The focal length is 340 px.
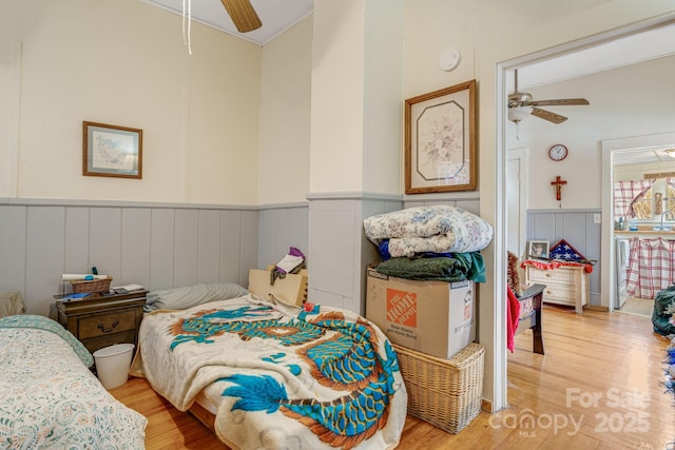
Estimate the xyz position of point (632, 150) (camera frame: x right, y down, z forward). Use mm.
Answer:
(3526, -896, 4078)

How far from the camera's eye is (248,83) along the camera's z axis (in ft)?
11.6

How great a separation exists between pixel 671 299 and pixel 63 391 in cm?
469

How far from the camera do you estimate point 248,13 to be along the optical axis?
1785 millimetres

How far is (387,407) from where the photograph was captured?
1.66 meters

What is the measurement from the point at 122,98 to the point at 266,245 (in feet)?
5.76

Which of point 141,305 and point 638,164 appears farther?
point 638,164

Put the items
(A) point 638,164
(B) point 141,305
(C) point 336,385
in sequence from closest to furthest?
(C) point 336,385
(B) point 141,305
(A) point 638,164

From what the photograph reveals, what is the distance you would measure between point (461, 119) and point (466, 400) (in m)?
1.58

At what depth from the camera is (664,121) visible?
12.7ft

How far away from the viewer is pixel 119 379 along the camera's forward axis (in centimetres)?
227

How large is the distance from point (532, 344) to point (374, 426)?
2183 mm

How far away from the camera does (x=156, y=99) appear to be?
9.64 ft

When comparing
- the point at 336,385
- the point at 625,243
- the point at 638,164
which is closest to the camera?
the point at 336,385

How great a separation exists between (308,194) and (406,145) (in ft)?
2.52

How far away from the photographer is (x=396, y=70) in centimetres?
234

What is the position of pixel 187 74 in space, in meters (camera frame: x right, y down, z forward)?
(-1.37, -1.37, 3.11)

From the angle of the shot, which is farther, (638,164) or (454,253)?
(638,164)

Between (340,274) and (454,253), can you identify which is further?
(340,274)

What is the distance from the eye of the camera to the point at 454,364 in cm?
170

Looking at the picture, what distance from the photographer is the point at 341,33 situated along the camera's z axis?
228 centimetres

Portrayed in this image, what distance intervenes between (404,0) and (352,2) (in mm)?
432

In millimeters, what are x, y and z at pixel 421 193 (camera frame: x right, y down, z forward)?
(559, -211, 2273)
